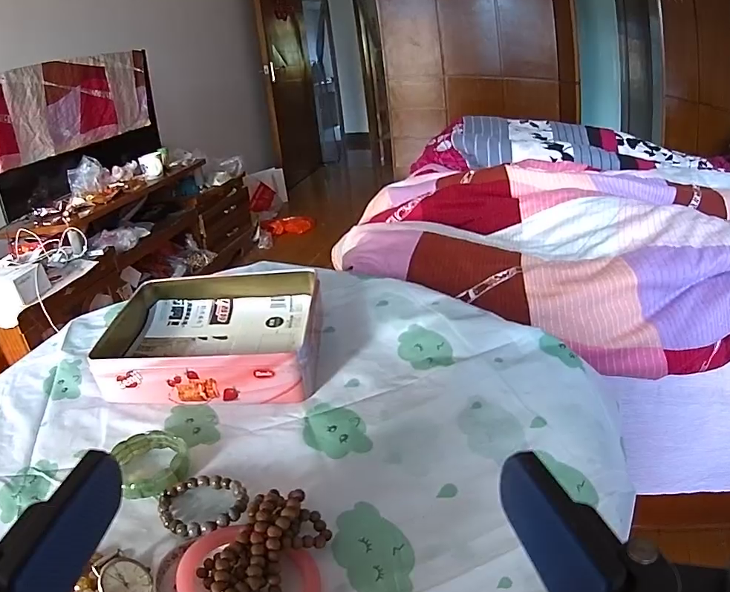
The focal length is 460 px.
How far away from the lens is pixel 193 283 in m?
0.469

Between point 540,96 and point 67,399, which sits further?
point 540,96

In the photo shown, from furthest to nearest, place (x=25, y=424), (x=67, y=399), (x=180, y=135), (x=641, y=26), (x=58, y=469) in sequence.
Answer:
(x=641, y=26), (x=180, y=135), (x=67, y=399), (x=25, y=424), (x=58, y=469)

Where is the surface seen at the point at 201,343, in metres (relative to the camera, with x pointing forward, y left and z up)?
(0.434, 0.163, -0.047)

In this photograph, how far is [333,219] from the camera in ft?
8.925

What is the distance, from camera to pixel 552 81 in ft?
8.612

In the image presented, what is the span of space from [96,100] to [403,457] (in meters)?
1.858

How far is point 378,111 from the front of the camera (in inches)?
161.76

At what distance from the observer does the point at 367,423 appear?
0.325 metres

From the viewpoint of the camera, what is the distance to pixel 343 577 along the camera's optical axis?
8.46 inches

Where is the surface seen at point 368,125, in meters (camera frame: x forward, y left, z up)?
(4.313, -0.069, 1.690)

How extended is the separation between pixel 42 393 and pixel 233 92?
109.63 inches

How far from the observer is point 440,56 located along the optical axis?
2.758m

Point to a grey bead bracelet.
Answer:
(203, 504)

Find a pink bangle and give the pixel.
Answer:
(247,586)

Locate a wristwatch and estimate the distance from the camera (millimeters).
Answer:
(127, 579), 196 millimeters

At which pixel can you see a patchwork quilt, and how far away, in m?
[653, 271], 0.565 m

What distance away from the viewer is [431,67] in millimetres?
2815

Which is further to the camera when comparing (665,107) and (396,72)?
(396,72)

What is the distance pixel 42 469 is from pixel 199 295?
0.257 metres

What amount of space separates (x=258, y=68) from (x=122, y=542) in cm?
333.8
